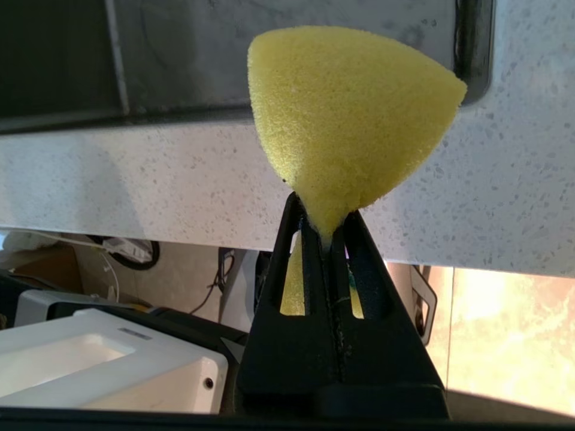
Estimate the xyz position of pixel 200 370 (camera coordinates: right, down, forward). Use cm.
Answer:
(-8.8, 15.8, 38.7)

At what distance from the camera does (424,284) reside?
1039mm

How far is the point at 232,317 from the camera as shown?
120.2cm

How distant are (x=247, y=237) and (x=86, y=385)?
167mm

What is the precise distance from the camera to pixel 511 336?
3.737 feet

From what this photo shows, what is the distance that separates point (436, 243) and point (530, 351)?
111.7 centimetres

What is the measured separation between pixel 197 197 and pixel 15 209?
24.9 centimetres

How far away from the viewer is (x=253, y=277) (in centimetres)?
116.3

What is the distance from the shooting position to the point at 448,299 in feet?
3.93

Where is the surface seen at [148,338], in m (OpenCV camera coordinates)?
(-0.148, 0.131, 0.406)

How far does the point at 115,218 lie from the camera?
0.38 meters

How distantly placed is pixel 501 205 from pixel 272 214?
163 mm

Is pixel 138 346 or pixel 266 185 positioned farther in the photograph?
pixel 138 346

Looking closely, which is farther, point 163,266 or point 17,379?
point 163,266

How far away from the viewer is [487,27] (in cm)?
22.9

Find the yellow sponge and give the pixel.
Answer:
(353, 108)

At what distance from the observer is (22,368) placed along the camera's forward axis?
30.9cm
